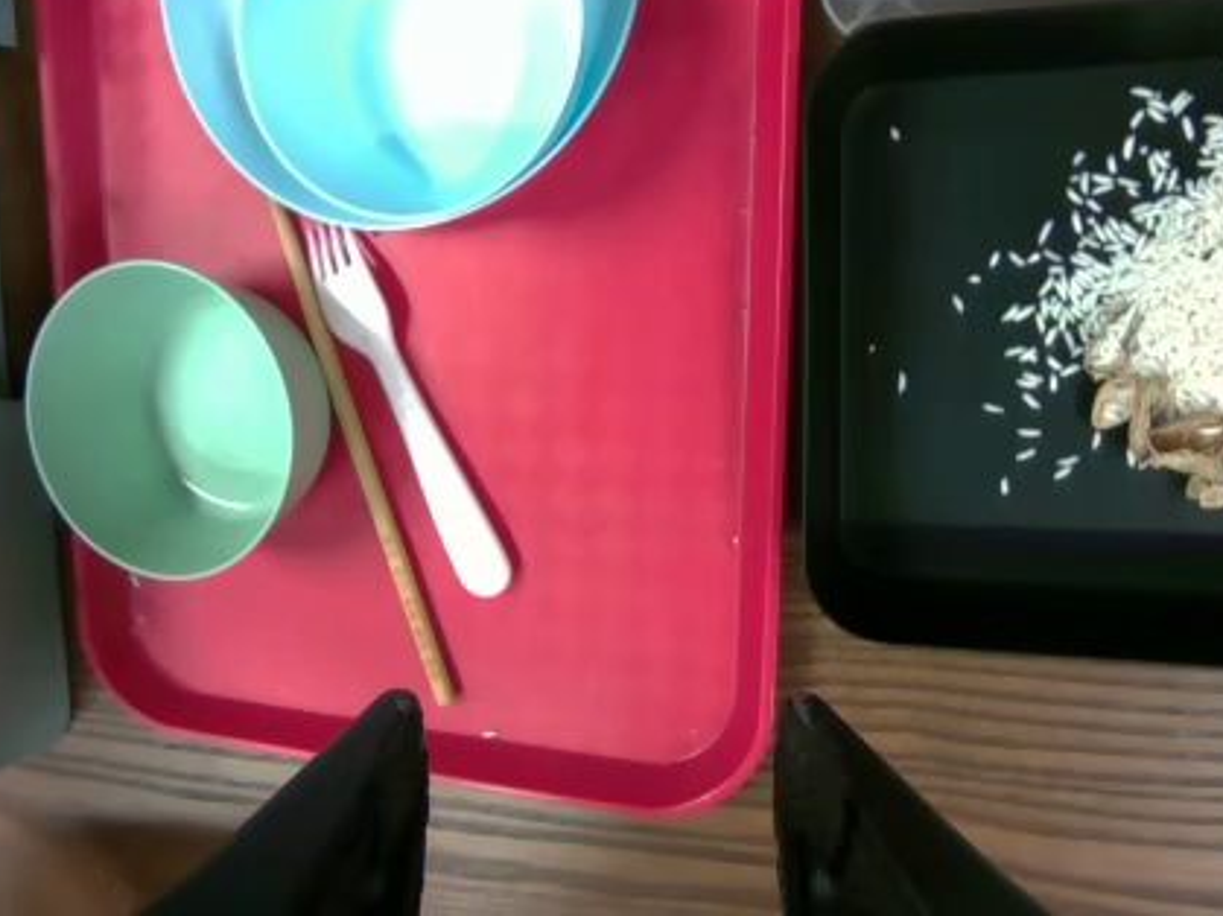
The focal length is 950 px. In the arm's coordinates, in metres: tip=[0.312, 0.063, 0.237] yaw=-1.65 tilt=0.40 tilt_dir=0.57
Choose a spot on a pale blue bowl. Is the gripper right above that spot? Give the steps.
Pale blue bowl: at (410, 10)
Where the gripper would land: (769, 418)
Offset right in the image ≈ -0.133 m
Offset up in the image ≈ 0.141 m
Image right, in the arm's axes = (cos(yaw), sin(yaw)) = (cos(-1.65), sin(-1.65)) = (-0.079, -0.997)
Image up, in the arm's axes = (-sin(yaw), cos(yaw)) = (0.997, -0.079)
Move = offset right × image right + offset up × image up = -0.133 × (-0.079, -0.997) + 0.141 × (0.997, -0.079) = (0.151, 0.121) m
Target = tip + move = (0.312, 0.063) + (0.151, 0.121) = (0.463, 0.184) m
Distance to move = √(0.151² + 0.121²) = 0.193 m
Lined up (within 0.02 m)? 0.193 ≥ 0.02, so no
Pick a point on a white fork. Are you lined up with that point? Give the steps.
White fork: at (357, 316)
Where the gripper would land: (769, 418)
Offset right in the image ≈ -0.156 m
Offset up in the image ≈ 0.030 m
Image right, in the arm's axes = (cos(yaw), sin(yaw)) = (cos(-1.65), sin(-1.65)) = (-0.079, -0.997)
Image up, in the arm's axes = (-sin(yaw), cos(yaw)) = (0.997, -0.079)
Move = offset right × image right + offset up × image up = -0.156 × (-0.079, -0.997) + 0.030 × (0.997, -0.079) = (0.042, 0.153) m
Target = tip + move = (0.312, 0.063) + (0.042, 0.153) = (0.354, 0.216) m
Distance to move = √(0.042² + 0.153²) = 0.159 m
Lined up (within 0.02 m)? 0.159 ≥ 0.02, so no
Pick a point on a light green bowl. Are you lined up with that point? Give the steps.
Light green bowl: at (176, 401)
Where the gripper would land: (769, 418)
Offset right in the image ≈ -0.244 m
Offset up in the image ≈ -0.007 m
Image right, in the arm's axes = (cos(yaw), sin(yaw)) = (cos(-1.65), sin(-1.65)) = (-0.079, -0.997)
Image up, in the arm's axes = (-sin(yaw), cos(yaw)) = (0.997, -0.079)
Move = offset right × image right + offset up × image up = -0.244 × (-0.079, -0.997) + (-0.007) × (0.997, -0.079) = (0.012, 0.244) m
Target = tip + move = (0.312, 0.063) + (0.012, 0.244) = (0.324, 0.307) m
Distance to move = √(0.012² + 0.244²) = 0.244 m
Lined up (within 0.02 m)? 0.244 ≥ 0.02, so no
